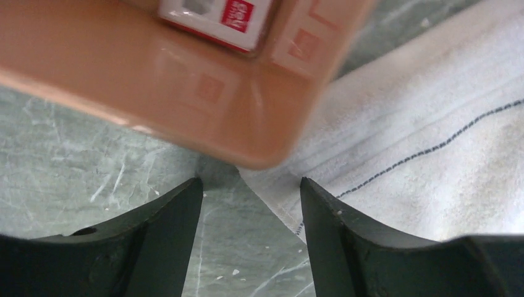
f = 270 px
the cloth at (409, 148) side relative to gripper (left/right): right
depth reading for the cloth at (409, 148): 5.8 in
